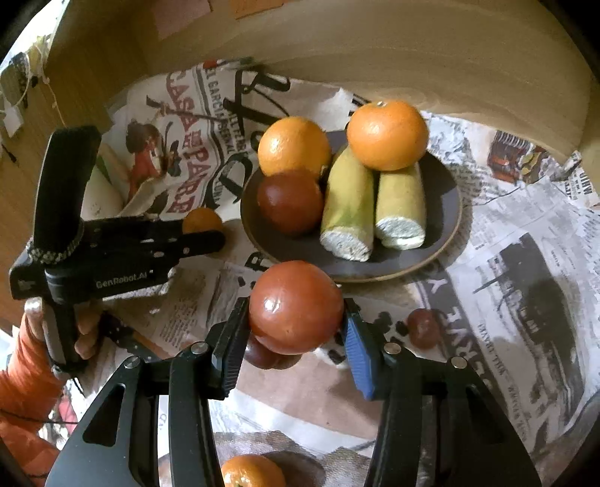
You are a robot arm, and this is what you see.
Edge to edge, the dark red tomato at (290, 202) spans 47 millimetres.
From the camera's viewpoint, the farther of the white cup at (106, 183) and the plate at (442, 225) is the white cup.
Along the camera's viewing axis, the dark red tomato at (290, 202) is 154 millimetres out.
